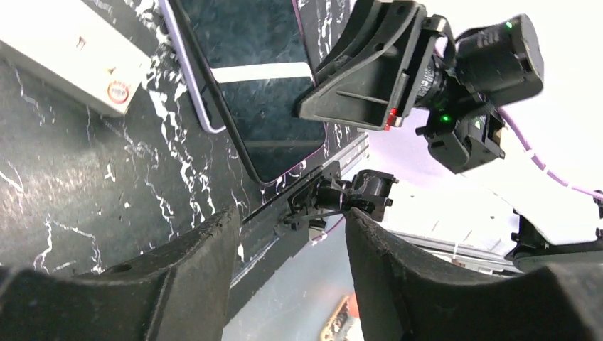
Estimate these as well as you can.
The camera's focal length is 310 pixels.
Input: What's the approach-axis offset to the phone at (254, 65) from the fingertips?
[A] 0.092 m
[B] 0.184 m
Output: [A] 0.092 m
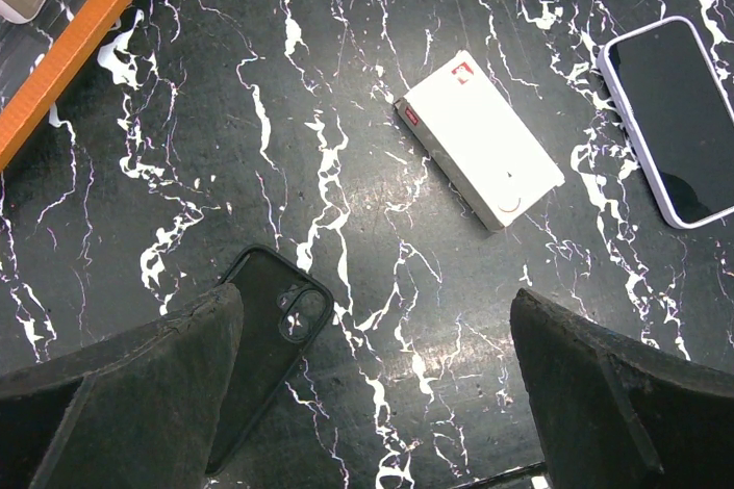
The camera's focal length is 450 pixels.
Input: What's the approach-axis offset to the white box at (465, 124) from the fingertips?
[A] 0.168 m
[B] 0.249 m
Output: [A] 0.168 m
